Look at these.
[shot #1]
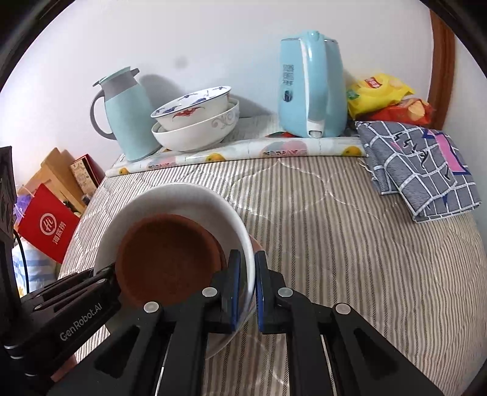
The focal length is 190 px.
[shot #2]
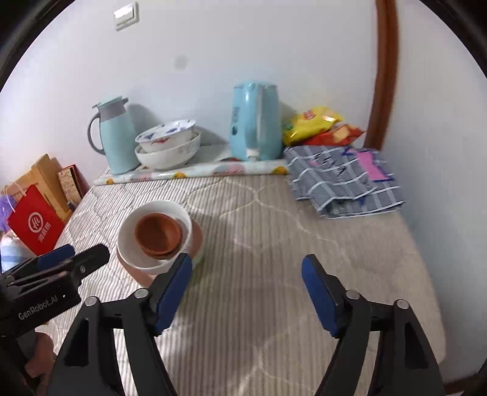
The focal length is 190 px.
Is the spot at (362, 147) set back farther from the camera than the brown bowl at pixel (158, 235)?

Yes

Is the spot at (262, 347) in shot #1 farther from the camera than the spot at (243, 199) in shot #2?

No

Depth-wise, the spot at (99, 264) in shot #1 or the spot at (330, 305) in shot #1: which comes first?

spot at (99, 264) in shot #1

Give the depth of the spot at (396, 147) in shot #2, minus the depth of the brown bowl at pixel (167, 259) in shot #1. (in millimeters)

320

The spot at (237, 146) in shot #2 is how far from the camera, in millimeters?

459

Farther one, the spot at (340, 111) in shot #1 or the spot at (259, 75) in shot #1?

spot at (259, 75) in shot #1

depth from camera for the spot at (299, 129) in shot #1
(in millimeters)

319

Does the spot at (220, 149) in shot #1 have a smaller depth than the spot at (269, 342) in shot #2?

No

